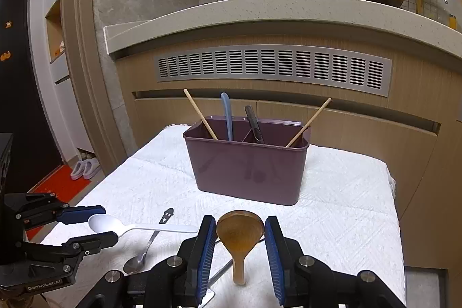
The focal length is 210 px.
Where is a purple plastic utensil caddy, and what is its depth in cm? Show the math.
Location: (247, 170)
Edges: (187, 147), (304, 166)
Size in the image = √((304 − 187)² + (166 − 147)²) = 119 px
Physical size ≈ 17.8 cm
Depth = focal length × physical size ÷ size in the image = 210 × 17.8 ÷ 119 = 31.4 cm
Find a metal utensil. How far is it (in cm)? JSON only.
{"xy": [134, 265], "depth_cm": 24.3}
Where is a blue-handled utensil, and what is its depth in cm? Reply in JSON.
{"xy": [224, 96], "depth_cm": 34.0}
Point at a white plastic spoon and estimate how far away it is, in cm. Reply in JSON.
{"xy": [100, 222], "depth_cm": 18.7}
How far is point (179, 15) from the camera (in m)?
0.38
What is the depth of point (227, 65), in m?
0.44
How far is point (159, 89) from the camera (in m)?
0.58
